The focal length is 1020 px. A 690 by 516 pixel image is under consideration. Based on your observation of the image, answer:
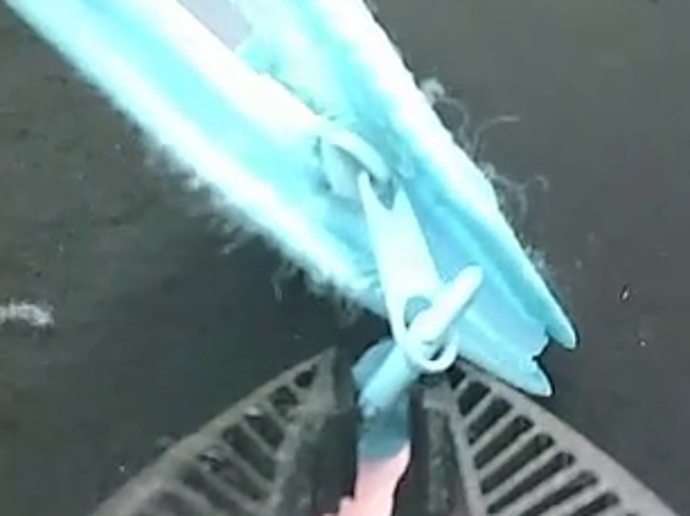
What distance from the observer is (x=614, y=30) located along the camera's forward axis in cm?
41.8

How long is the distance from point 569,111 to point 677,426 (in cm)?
13.3

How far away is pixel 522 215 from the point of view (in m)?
0.342

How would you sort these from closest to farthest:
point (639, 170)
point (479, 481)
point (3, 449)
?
point (479, 481) < point (3, 449) < point (639, 170)

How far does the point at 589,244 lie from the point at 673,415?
6.5 cm

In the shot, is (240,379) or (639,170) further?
(639,170)

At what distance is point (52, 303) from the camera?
28.7 cm

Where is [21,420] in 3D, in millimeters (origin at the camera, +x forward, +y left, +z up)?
(265, 80, -40)

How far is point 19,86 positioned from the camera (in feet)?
1.088

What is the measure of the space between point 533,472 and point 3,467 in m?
0.182

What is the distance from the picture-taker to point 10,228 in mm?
298

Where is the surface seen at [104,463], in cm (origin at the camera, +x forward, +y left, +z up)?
(26.3, 5.9, -5.0)

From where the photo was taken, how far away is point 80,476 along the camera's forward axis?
0.852 feet

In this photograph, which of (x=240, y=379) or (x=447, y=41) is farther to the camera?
(x=447, y=41)

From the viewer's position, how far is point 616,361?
312 millimetres

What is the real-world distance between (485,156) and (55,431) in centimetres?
17.1

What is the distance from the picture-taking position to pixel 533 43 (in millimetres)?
401
